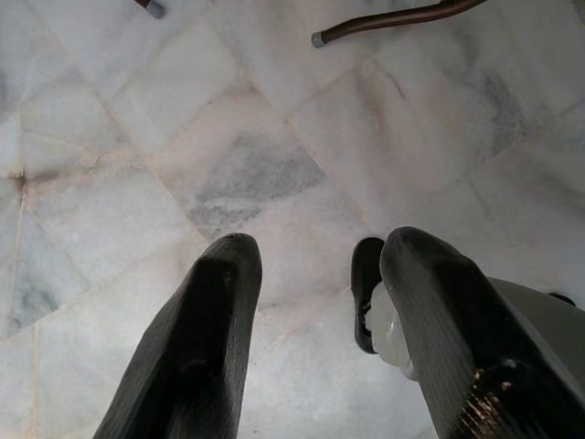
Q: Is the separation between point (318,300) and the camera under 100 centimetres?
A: yes
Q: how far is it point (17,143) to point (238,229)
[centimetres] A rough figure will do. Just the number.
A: 48
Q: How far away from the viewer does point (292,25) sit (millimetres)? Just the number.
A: 708
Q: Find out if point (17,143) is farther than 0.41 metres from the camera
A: yes
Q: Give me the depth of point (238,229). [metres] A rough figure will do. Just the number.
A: 0.69
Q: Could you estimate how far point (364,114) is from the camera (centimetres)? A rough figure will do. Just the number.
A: 69
